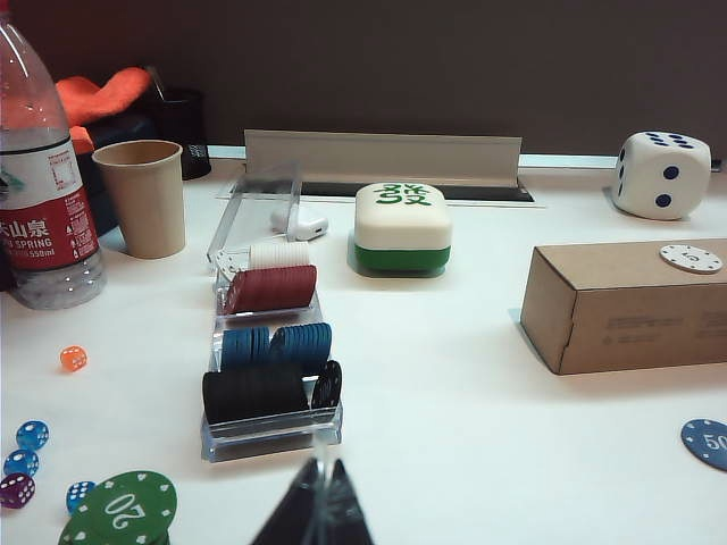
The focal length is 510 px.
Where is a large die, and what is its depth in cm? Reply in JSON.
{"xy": [662, 167], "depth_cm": 56.5}
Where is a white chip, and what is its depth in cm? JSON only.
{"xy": [683, 256], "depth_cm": 36.0}
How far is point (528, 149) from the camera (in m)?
0.736
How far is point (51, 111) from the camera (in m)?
0.356
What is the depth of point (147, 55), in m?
0.670
